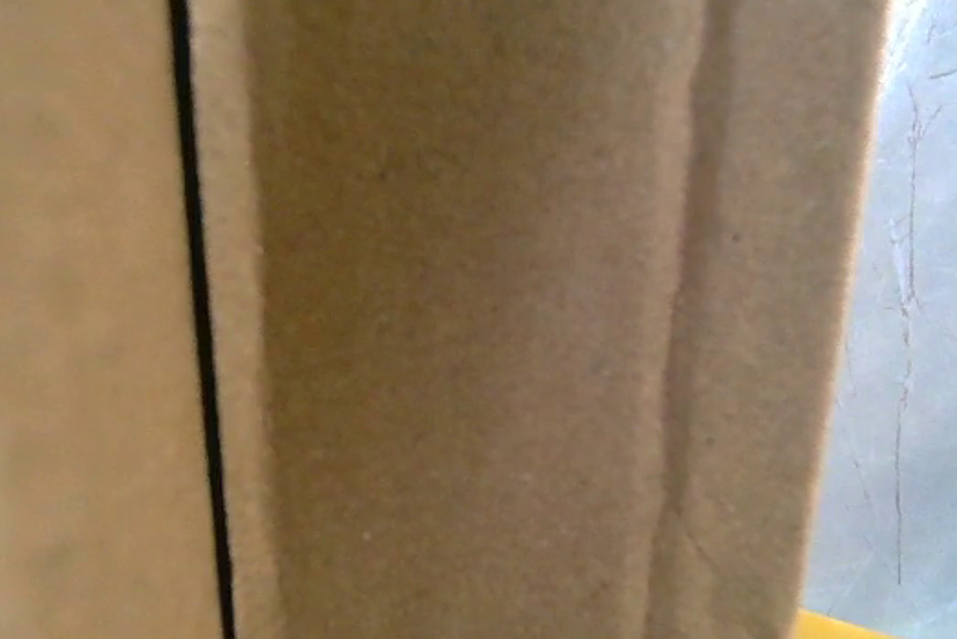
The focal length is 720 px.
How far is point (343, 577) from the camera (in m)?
0.05
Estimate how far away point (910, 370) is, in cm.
19.2
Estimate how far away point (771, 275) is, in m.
0.05
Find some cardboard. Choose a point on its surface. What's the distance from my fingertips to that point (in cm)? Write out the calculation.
Where the fingertips would meet: pixel (493, 617), depth: about 9.3 cm
Cardboard: pixel (531, 151), depth: about 4.7 cm
Forward = object depth - fingertip depth = 4.7 - 9.3 = -4.6 cm
Right of the fingertips: about 0.2 cm
Down from the fingertips: about -4.8 cm
Distance = sqrt(forward^2 + right^2 + down^2) = sqrt((-4.6)^2 + 0.2^2 + (-4.8)^2) = 6.7 cm
